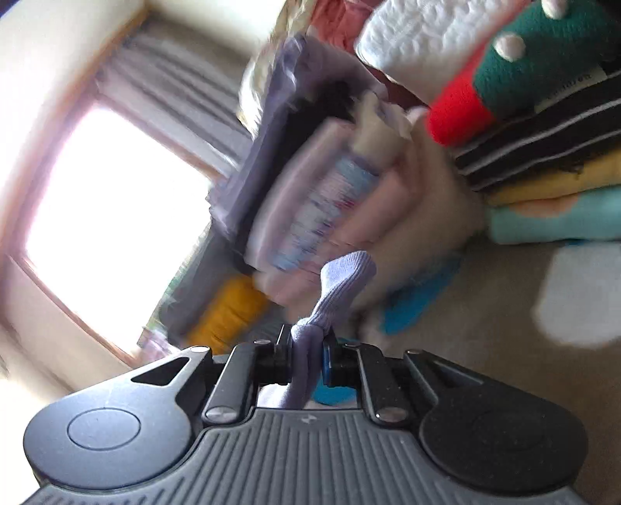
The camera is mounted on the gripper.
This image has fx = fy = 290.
Prompt: What depth would a depth sensor at the camera report for point x=223, y=172?
Response: 1.70 metres.

Prompt: What distance is there between point x=104, y=348 and point x=122, y=255?
Response: 0.73 metres.

Prompt: how far is it point x=186, y=197 to point x=223, y=172
Response: 0.31 metres.

Prompt: What's the distance from my viewpoint to point x=122, y=255?
Response: 1.73 metres.

Prompt: How distant is point x=226, y=253 from point x=90, y=197?
Response: 1.97 metres.

Prompt: Looking at this photo, what's the depth of point x=90, y=197?
Response: 1.63 metres.

Prompt: With point x=415, y=208 as zero, what's the depth of point x=186, y=197?
Response: 1.59 metres.

